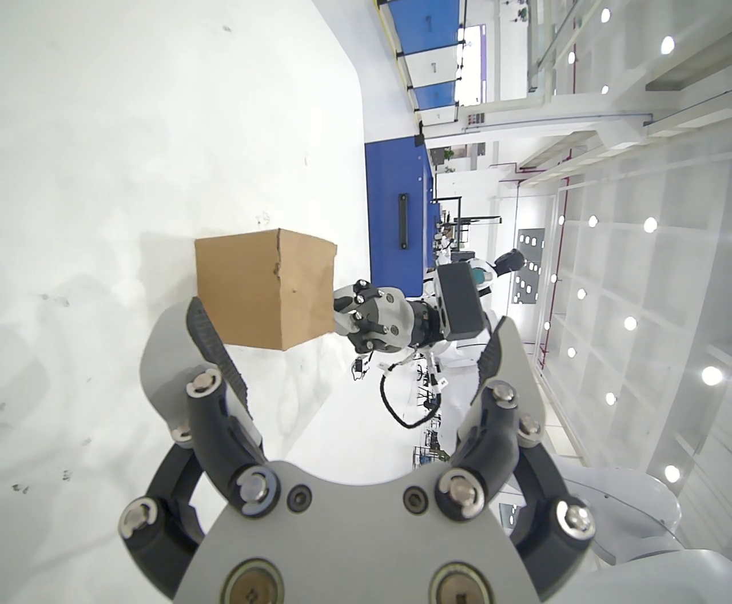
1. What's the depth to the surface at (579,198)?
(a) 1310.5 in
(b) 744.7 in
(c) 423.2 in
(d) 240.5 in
(d) 240.5 in
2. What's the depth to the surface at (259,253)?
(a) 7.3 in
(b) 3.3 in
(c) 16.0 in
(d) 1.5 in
(a) 7.3 in
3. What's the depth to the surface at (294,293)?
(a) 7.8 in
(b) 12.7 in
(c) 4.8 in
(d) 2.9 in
(a) 7.8 in
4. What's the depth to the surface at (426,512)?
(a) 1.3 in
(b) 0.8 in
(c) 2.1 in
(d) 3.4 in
(c) 2.1 in
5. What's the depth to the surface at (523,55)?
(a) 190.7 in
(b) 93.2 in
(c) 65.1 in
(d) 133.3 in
(a) 190.7 in
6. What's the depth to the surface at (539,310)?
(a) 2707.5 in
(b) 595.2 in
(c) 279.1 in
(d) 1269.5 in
(c) 279.1 in
